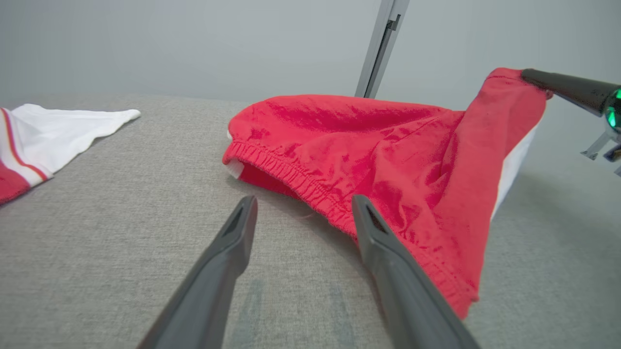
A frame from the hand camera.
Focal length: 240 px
Along the camera's depth axis, how much farther is the spot at pixel [49, 52] than the spot at pixel [493, 326]? [cm] Answer: Depth difference is 33.2 centimetres.
Let me know the depth of the spot at pixel [142, 132]. [cm] Answer: Maybe 24.8 centimetres.
Which has the lower depth value, the spot at pixel [206, 200] or the spot at pixel [173, 21]? Answer: the spot at pixel [206, 200]
How far apart, point to point, are the spot at pixel [497, 264] and the spot at pixel [123, 87]? [cm] Answer: Close to 72.9 centimetres.
The spot at pixel [123, 87] vs the spot at pixel [497, 264]: how much deeper into the scene is the first? [cm] Answer: Around 36.7 centimetres deeper.
How far apart are the spot at pixel [49, 52] and the spot at pixel [173, 21] in real space, point to point? [cm] Answer: The distance is about 27.8 centimetres.
Compute the norm of the vector from the spot at pixel [142, 132] to the spot at pixel [493, 326]. [cm] Answer: Best guess: 33.5 centimetres.
